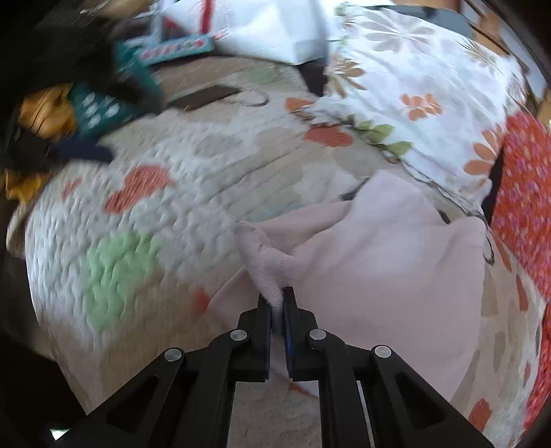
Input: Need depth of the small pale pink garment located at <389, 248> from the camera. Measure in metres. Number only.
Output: 0.171
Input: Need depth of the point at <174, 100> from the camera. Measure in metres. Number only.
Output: 0.339
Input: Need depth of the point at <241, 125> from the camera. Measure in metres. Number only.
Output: 0.310
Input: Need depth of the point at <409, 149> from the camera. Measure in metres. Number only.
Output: 0.294
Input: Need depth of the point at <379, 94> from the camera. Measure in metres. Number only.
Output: 0.293
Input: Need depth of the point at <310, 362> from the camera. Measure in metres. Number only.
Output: 0.066
